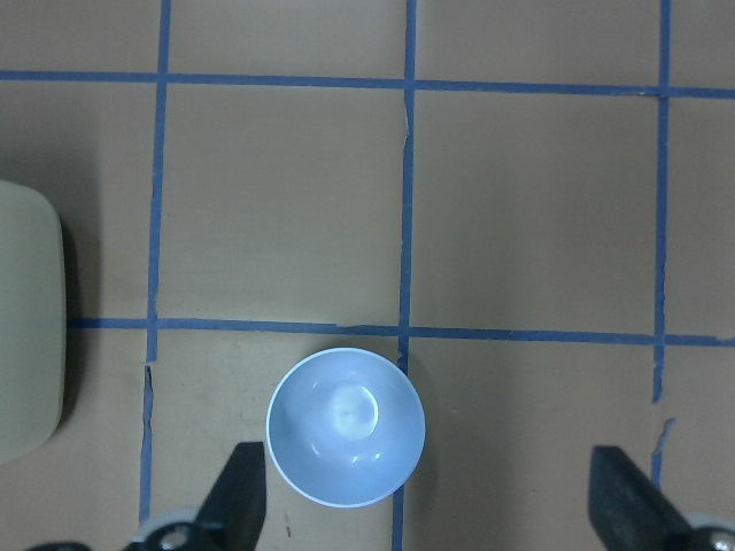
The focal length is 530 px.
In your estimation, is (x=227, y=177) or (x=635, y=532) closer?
(x=635, y=532)

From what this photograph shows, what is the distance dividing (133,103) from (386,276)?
29.8 cm

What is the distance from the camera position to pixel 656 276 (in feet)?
1.65

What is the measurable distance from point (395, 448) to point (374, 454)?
0.02 m

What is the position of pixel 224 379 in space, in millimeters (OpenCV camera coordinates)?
(-141, 98, 514)

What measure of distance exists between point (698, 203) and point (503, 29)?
0.815 feet

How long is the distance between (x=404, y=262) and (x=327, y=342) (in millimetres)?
107

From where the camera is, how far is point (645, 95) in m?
0.50

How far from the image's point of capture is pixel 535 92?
1.663 feet

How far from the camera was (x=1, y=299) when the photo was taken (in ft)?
1.38

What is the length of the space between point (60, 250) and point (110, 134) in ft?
0.40

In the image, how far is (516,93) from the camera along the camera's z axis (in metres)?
0.51

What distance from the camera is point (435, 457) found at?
0.51m

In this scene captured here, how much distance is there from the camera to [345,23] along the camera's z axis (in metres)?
0.51

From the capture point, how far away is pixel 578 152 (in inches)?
19.89

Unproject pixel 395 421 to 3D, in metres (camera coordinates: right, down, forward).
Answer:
(0.024, 0.135, 0.499)

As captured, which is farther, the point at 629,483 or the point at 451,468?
the point at 451,468

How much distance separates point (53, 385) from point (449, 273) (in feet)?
1.25

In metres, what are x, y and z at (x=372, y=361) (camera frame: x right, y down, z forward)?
(0.002, 0.076, 0.487)

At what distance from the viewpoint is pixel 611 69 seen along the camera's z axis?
0.51 meters
